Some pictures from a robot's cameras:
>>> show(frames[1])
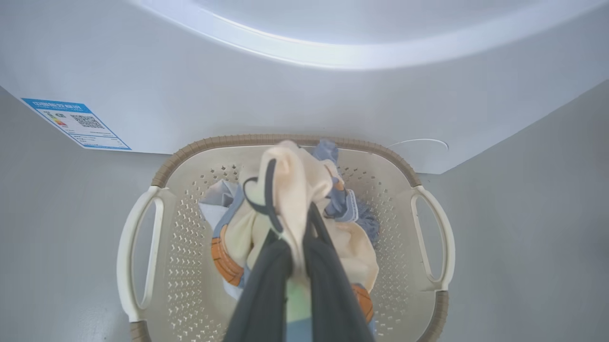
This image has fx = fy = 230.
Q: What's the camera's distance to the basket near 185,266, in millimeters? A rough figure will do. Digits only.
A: 253
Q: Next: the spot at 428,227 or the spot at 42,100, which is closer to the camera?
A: spot at 42,100
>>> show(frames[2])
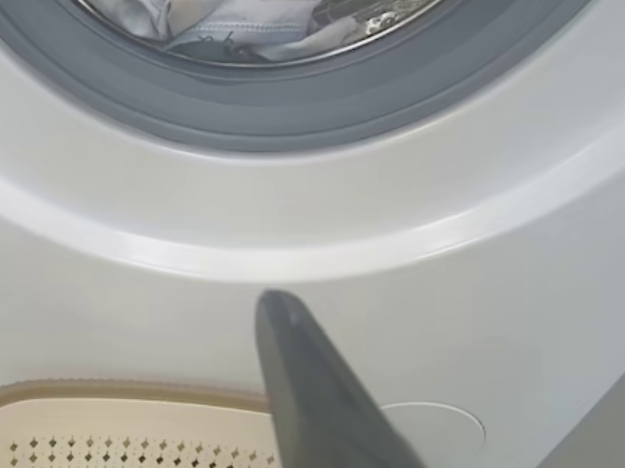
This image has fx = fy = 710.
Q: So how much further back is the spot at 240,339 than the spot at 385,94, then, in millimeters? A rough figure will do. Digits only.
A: 84
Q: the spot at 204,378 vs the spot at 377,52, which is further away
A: spot at 204,378
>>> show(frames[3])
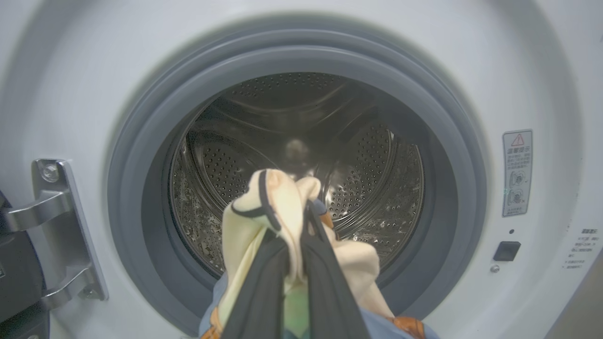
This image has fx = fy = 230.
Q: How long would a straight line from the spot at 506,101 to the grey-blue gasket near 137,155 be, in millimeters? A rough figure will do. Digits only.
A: 252
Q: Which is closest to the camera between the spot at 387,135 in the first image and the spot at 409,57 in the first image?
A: spot at 409,57 in the first image
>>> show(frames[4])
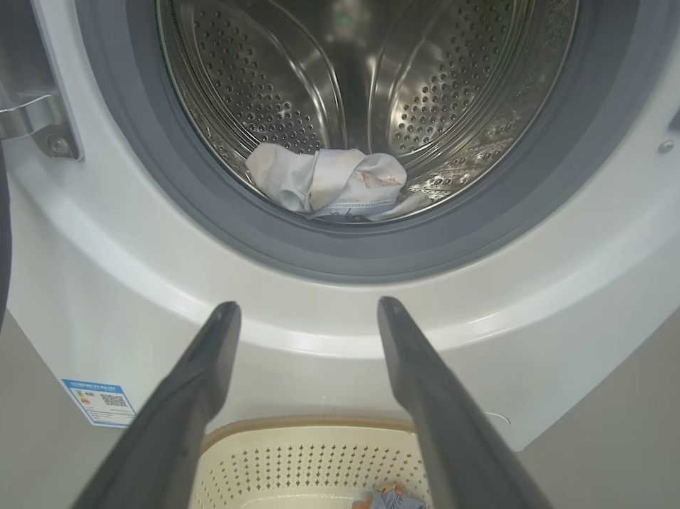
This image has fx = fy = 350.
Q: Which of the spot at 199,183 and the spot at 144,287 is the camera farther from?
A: spot at 144,287
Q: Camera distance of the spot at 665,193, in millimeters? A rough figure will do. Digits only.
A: 237
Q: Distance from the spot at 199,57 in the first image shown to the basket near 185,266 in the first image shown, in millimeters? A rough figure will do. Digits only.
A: 210
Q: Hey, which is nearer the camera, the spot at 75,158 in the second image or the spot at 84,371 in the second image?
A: spot at 75,158 in the second image
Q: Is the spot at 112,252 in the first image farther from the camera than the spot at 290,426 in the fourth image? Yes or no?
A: no
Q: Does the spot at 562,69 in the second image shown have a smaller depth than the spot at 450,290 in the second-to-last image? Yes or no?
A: no
